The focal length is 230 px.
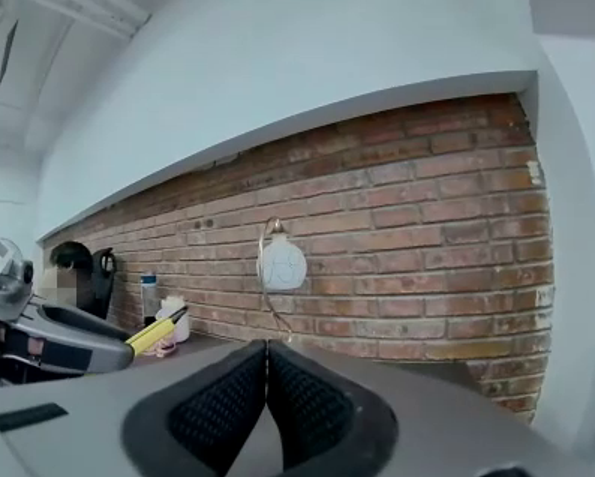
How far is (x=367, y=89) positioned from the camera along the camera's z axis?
1.517 ft

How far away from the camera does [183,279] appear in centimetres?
86.9

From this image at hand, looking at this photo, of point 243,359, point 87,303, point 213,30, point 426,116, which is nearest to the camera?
point 243,359

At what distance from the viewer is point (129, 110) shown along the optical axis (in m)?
0.923

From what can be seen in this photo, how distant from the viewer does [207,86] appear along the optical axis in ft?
2.202

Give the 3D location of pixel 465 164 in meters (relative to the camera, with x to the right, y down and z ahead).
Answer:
(0.434, -0.183, 0.499)

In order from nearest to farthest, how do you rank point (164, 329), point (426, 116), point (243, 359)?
point (243, 359)
point (164, 329)
point (426, 116)

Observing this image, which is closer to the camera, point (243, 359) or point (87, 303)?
point (243, 359)

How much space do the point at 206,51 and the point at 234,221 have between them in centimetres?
70.4

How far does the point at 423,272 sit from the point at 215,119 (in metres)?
0.758

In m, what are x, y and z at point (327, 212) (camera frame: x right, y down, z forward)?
(0.086, -0.074, 0.642)

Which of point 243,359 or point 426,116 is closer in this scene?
point 243,359

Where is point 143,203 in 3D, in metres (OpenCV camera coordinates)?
(-0.811, -0.181, 1.021)

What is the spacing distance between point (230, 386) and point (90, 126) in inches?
83.95

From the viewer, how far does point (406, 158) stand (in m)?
0.558

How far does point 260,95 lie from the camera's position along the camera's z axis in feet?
1.900

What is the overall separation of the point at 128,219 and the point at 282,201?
3.272 ft

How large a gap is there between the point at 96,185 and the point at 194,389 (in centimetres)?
158.1

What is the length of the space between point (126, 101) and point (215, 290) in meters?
1.201

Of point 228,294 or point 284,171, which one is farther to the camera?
point 228,294

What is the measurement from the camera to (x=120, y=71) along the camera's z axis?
1065 mm

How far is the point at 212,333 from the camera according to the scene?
796 millimetres

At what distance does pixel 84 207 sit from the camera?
112.7cm
